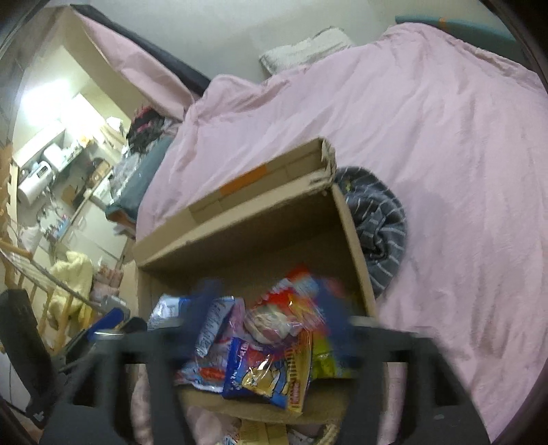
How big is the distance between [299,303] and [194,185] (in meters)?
0.48

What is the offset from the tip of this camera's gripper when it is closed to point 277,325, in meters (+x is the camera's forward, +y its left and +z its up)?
(0.050, -0.010, -0.053)

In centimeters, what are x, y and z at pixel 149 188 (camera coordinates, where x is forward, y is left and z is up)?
(53.2, 33.3, 11.4)

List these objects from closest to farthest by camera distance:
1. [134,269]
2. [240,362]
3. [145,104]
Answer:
[240,362] → [145,104] → [134,269]

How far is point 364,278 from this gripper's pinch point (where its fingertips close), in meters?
0.06

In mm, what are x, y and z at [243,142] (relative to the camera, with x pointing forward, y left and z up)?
(645, 73, 277)

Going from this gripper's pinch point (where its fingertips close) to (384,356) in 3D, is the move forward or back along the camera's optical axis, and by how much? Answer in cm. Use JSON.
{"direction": "back", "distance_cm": 7.0}

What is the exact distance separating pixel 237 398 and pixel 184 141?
71.8 centimetres

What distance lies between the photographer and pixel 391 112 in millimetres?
344

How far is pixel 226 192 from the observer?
378mm

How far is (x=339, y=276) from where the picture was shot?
22.4cm

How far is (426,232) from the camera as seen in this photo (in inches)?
8.20

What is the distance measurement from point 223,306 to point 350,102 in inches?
21.61

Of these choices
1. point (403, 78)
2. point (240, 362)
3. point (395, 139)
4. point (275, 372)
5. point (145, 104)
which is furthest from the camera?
point (145, 104)

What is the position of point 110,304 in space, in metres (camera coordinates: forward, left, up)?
(1.246, 1.215, -0.600)

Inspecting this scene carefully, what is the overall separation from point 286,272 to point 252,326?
9.0 cm

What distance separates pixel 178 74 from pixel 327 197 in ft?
3.92

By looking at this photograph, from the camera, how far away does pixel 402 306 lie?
0.19 metres

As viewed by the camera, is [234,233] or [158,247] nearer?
[234,233]

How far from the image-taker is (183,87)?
84.4 centimetres

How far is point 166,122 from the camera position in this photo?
816 mm

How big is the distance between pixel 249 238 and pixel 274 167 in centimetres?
16.2

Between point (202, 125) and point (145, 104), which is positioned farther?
point (145, 104)

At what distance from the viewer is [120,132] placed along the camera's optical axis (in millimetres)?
2269

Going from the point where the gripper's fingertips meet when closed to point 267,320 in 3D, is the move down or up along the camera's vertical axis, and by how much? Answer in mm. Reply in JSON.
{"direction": "down", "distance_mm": 50}

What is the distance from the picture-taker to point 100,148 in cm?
214.1

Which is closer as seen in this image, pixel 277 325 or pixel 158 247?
pixel 277 325
